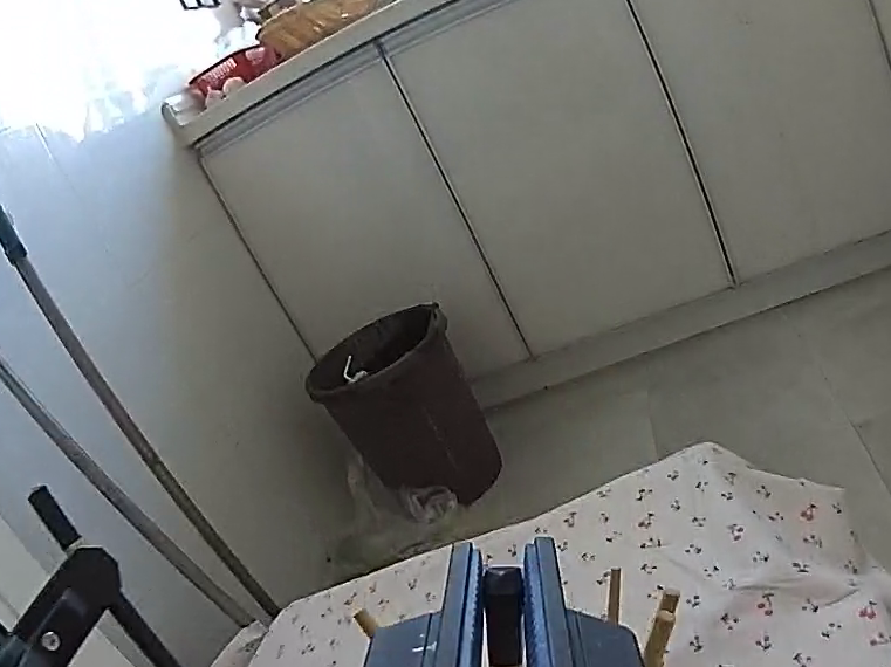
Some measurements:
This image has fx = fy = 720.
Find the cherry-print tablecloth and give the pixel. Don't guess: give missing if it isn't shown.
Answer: x=763, y=633
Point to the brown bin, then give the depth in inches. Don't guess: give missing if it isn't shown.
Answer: x=406, y=405, 43.7 inches
